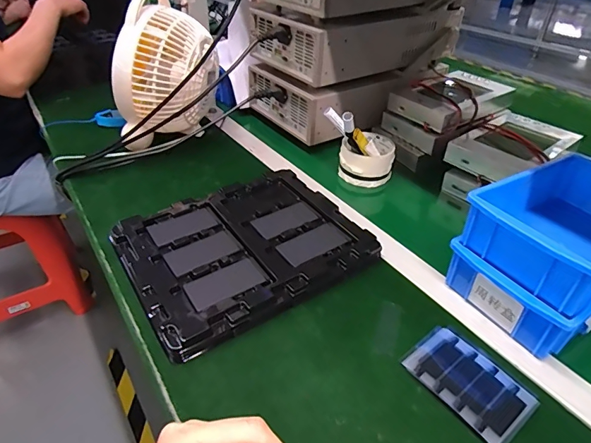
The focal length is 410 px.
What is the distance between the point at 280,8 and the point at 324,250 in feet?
1.565

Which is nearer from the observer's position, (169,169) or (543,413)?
(543,413)

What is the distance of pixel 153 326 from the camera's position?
42.0cm

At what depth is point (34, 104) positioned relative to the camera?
825 millimetres

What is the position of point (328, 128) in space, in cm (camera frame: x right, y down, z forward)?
(5.9, -17.0, 74.0)

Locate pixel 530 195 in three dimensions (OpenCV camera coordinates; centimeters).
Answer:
(28.0, -3.3, 50.6)

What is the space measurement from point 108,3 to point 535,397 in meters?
1.485

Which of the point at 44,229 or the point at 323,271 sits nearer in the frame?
the point at 323,271

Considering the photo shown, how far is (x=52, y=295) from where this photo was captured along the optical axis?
4.046ft

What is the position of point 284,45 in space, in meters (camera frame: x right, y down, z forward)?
(-0.020, -0.311, 0.709)

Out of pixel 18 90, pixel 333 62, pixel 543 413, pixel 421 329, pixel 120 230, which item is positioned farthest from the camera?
pixel 18 90

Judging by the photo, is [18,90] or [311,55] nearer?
[311,55]

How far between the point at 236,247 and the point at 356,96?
0.391 m

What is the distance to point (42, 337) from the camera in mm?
1365

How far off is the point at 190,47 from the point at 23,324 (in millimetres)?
1116

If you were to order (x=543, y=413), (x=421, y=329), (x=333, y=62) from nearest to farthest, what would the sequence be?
(x=543, y=413) < (x=421, y=329) < (x=333, y=62)

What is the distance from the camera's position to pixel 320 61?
0.644m

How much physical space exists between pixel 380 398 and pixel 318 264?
0.156 meters

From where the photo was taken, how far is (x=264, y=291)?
44.8cm

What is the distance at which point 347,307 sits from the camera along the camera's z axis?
1.541ft

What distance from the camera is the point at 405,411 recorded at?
0.380m

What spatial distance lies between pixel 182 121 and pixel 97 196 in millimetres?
194

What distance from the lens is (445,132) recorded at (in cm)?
67.6
